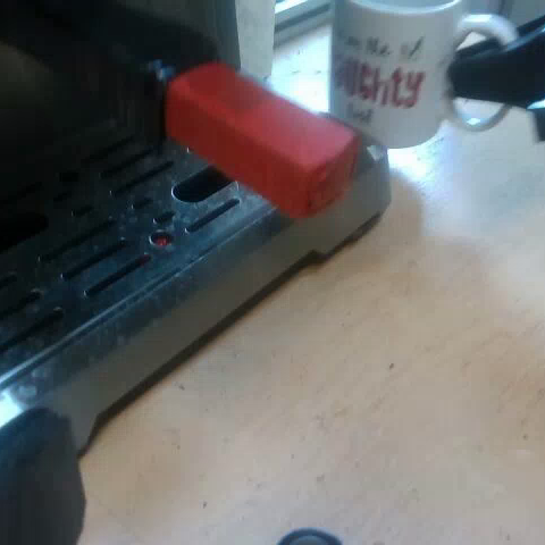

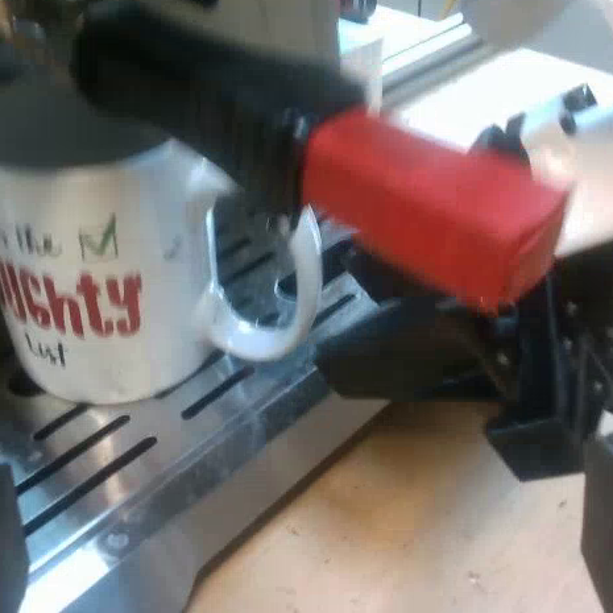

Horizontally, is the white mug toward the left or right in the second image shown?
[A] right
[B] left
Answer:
B
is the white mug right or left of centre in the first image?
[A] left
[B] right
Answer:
B
